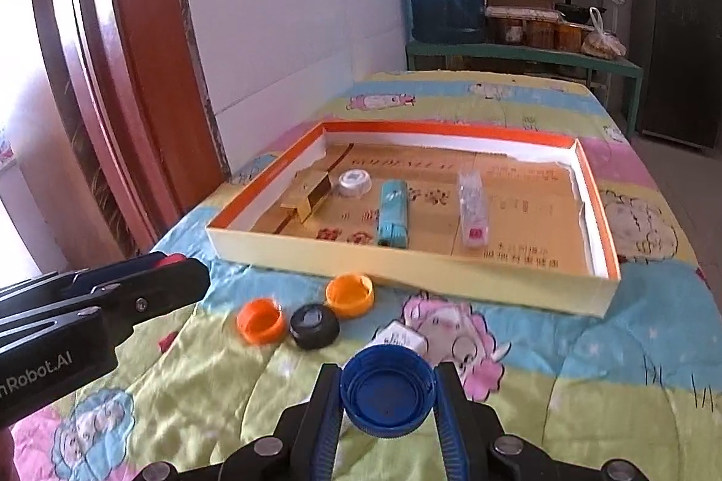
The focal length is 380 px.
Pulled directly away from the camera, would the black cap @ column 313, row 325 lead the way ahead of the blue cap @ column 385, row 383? yes
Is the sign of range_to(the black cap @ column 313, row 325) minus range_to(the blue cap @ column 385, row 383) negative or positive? positive
